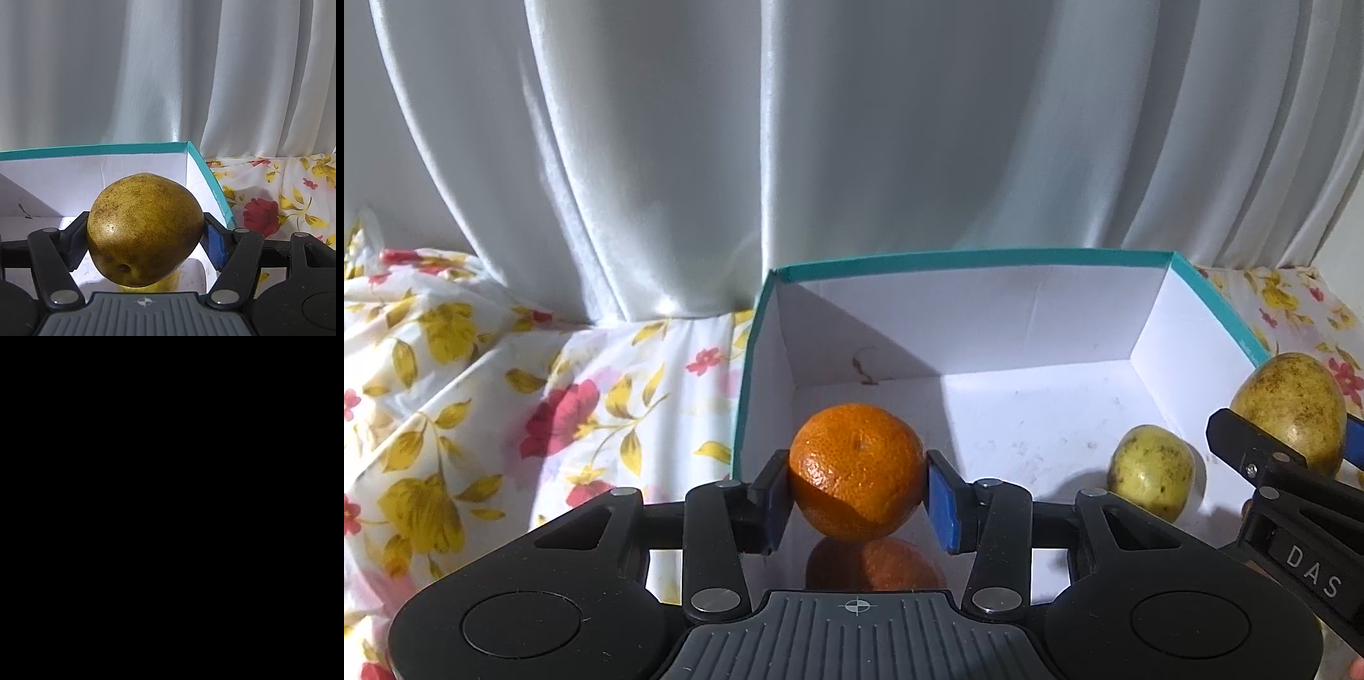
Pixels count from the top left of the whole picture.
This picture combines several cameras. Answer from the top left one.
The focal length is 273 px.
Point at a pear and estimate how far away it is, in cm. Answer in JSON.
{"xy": [145, 229], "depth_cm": 10.1}
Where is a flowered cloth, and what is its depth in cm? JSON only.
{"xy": [324, 198], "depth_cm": 35.3}
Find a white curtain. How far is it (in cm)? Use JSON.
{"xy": [141, 34], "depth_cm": 35.0}
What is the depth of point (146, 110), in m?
0.408
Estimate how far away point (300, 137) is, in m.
0.451
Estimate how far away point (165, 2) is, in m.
0.322
